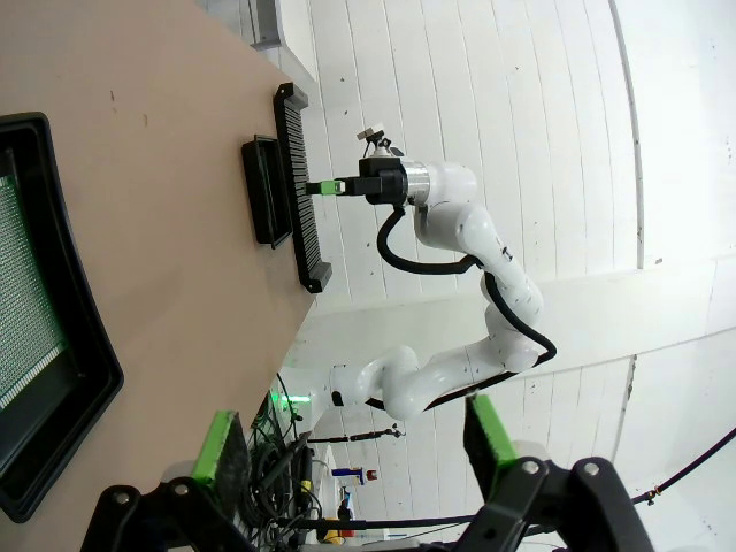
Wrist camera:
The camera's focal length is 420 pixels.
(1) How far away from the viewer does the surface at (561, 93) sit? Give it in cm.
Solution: 190.8 cm
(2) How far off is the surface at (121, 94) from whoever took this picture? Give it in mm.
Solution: 303 mm
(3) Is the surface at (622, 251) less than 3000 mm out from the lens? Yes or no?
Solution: yes
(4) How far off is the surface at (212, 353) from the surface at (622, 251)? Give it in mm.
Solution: 2279 mm
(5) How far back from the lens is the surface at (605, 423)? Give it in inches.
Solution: 90.5 in
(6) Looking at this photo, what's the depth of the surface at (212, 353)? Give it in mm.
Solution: 459 mm
